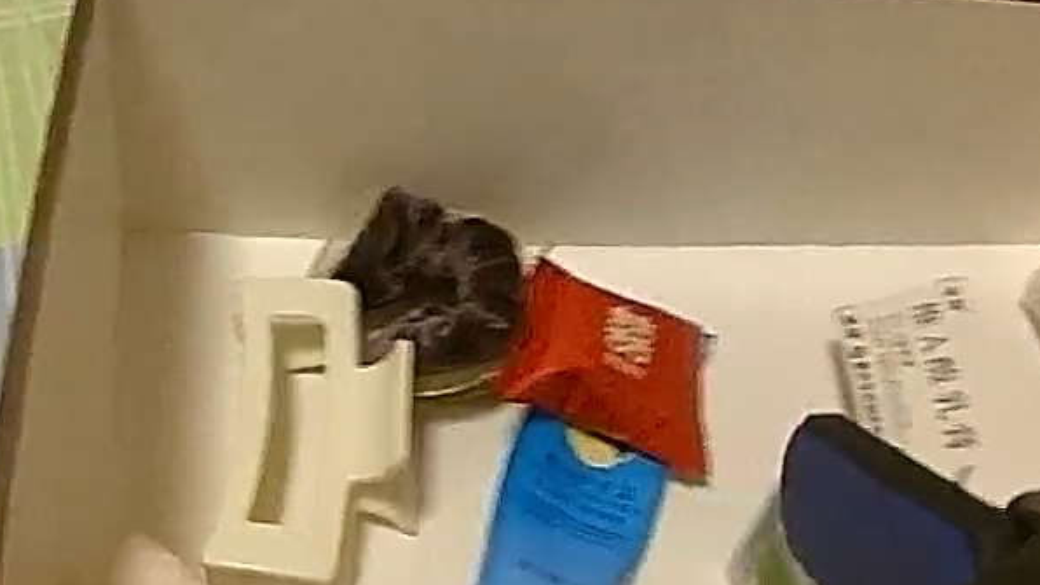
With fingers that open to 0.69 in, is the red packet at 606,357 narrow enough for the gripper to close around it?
nope

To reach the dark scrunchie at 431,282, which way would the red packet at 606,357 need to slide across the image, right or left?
left

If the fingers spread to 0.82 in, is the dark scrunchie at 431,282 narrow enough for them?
nope

